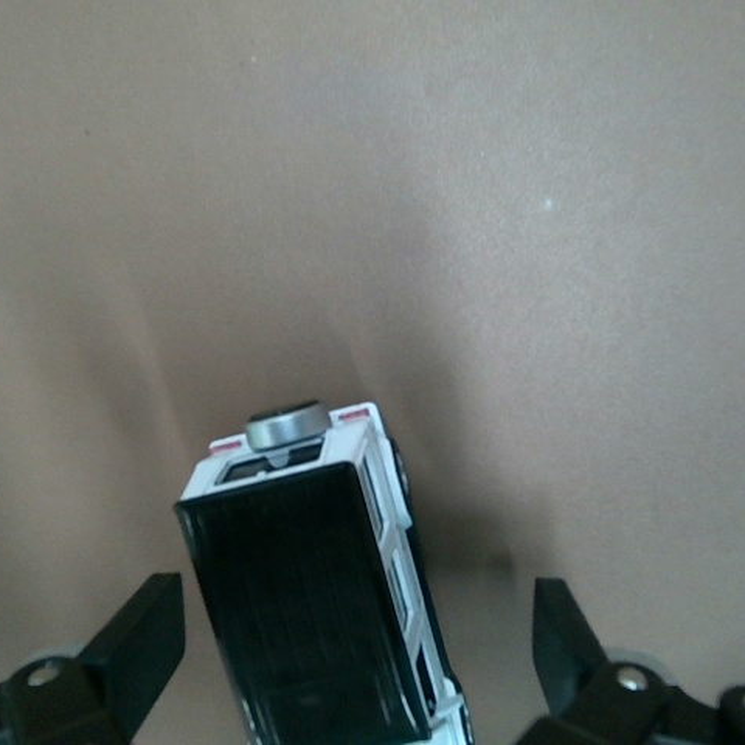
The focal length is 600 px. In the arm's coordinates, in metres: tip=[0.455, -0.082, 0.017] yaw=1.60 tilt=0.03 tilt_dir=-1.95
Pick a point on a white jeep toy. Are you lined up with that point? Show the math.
White jeep toy: at (318, 578)
Spot straight below the gripper: (364, 593)
Offset right in the picture: about -0.006 m
Offset up in the picture: about 0.020 m
Picture right, in the arm's axes = (cos(yaw), sin(yaw)) = (cos(1.60), sin(1.60)) = (-0.029, 1.000)
Picture up, in the arm's axes = (-sin(yaw), cos(yaw)) = (-1.000, -0.029)
Move = offset right * picture right + offset up * picture up = -0.006 * (-0.029, 1.000) + 0.020 * (-1.000, -0.029) = (-0.020, -0.007) m
Target = tip + move = (0.455, -0.082) + (-0.020, -0.007) = (0.435, -0.089) m
Distance to move = sqrt((-0.020)^2 + (-0.007)^2) = 0.021 m
Lined up (within 0.02 m)? 0.021 >= 0.02, so no
